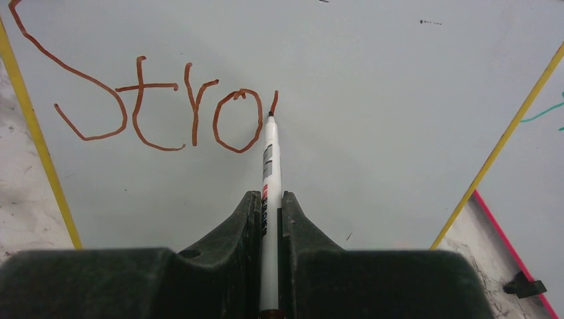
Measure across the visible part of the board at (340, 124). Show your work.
Real size ≈ 33.7 cm
Edges: (39, 124), (507, 124)
Size in the image = 507 - 39 = 468 px
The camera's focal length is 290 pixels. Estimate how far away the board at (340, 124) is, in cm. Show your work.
Distance from the camera = focal length × real size / size in the image = 290 × 33.7 / 468 = 20.9 cm
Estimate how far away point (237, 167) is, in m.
0.22
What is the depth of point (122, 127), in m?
0.19
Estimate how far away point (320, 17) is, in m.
0.17
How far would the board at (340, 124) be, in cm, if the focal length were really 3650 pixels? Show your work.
Distance from the camera = focal length × real size / size in the image = 3650 × 33.7 / 468 = 262.8 cm
